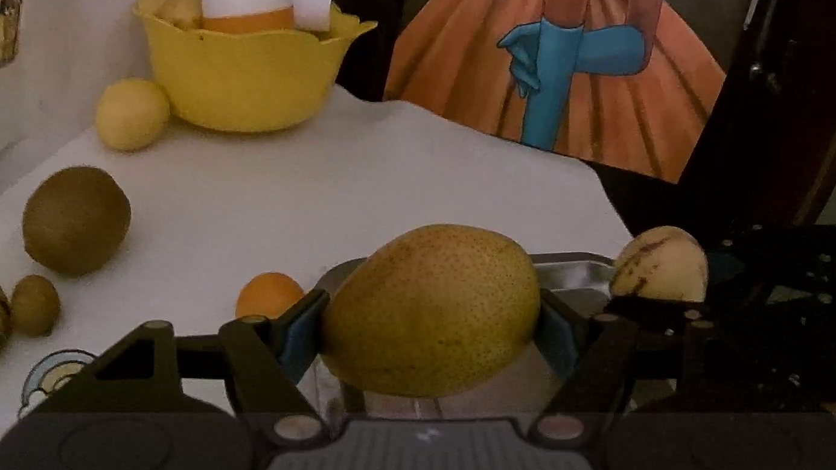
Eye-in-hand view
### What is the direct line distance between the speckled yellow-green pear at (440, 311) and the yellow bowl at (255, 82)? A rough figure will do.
27 cm

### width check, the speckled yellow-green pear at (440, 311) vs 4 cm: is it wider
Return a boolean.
true

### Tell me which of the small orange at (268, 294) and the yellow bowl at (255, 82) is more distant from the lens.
the yellow bowl

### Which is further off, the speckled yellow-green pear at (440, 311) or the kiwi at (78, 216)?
the kiwi

